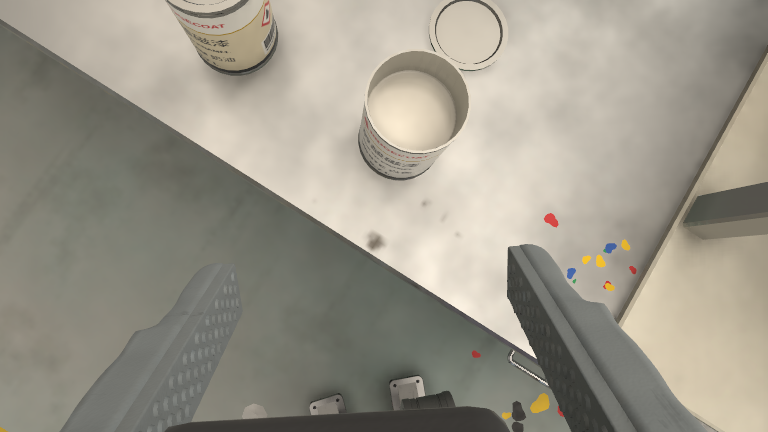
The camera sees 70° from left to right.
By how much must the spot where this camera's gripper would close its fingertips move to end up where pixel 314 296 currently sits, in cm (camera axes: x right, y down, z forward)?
(-17.3, 18.5, 123.0)

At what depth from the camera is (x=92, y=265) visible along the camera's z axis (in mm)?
1359

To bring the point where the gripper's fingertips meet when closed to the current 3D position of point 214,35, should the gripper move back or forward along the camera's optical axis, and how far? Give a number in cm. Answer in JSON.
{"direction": "forward", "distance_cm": 30.3}

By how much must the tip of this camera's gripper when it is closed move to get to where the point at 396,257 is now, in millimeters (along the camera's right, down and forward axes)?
(16, 23, 395)

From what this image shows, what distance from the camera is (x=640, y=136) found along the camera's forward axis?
598 mm

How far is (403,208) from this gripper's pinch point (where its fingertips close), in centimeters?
40.2

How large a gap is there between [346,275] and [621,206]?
0.907 m

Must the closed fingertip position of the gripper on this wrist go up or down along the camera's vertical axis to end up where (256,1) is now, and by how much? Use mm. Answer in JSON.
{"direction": "up", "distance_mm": 197}

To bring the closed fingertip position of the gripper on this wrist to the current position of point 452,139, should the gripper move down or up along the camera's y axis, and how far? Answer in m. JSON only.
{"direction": "up", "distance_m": 0.080}

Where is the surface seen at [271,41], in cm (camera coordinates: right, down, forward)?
(-11.2, -17.3, 54.7)

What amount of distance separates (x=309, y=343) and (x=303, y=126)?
0.922m

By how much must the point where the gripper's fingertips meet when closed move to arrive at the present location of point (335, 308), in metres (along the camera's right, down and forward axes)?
(-0.120, 0.215, 1.232)

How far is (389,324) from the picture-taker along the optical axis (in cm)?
140.7

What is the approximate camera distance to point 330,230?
56.1 cm

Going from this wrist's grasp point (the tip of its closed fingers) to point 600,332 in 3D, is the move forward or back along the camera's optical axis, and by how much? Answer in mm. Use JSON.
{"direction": "back", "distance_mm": 52}

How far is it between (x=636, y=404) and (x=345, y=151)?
0.492 meters

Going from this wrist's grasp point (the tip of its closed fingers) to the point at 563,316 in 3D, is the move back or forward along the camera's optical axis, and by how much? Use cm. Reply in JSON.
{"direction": "back", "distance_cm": 4.4}

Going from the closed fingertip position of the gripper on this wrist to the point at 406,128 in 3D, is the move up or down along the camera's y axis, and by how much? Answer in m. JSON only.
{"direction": "up", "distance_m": 0.096}

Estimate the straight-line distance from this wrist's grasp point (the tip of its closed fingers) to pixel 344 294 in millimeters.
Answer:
1254

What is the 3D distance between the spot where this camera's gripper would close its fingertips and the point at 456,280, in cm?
40.8
